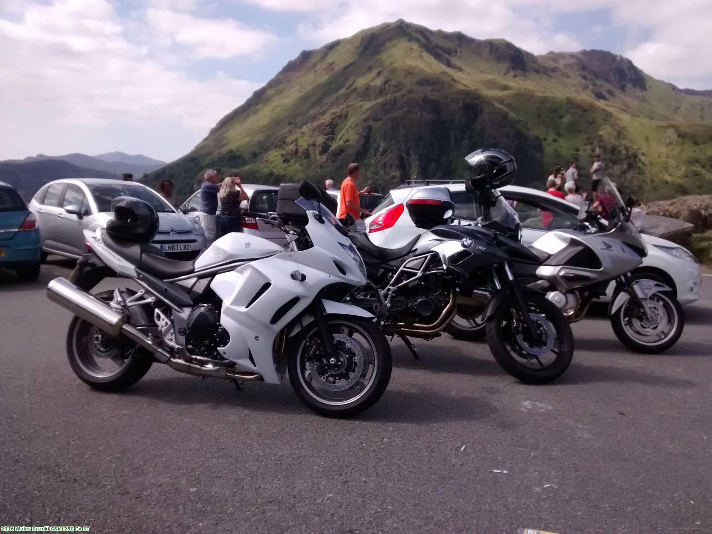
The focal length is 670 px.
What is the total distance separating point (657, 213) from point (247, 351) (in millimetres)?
14848

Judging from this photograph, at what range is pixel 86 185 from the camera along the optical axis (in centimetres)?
1197

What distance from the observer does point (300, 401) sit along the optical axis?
188 inches

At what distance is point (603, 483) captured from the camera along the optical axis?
364 cm

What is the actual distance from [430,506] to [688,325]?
5916mm

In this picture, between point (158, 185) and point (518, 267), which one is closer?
point (518, 267)

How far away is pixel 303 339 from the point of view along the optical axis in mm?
4508

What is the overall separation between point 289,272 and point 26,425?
2.00 meters

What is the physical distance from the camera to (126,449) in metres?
4.02

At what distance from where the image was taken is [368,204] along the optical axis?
18.3 meters

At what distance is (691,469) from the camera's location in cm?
383

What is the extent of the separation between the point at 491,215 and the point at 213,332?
3.01 m

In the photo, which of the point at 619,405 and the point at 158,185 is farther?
the point at 158,185

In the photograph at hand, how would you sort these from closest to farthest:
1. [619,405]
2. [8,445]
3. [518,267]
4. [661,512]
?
1. [661,512]
2. [8,445]
3. [619,405]
4. [518,267]

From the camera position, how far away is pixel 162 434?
4.28 meters

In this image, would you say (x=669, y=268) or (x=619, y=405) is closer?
(x=619, y=405)

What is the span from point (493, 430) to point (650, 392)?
5.54 ft

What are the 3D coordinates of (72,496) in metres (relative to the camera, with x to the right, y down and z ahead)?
(-1.45, 1.17, 3.40)

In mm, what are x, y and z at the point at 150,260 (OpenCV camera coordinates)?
(-1519, -46, 4922)

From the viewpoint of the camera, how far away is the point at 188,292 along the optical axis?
480 cm

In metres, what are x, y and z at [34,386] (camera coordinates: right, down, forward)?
(-2.52, 0.94, 5.23)

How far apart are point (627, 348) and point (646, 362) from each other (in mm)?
525

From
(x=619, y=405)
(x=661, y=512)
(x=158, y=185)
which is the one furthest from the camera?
(x=158, y=185)
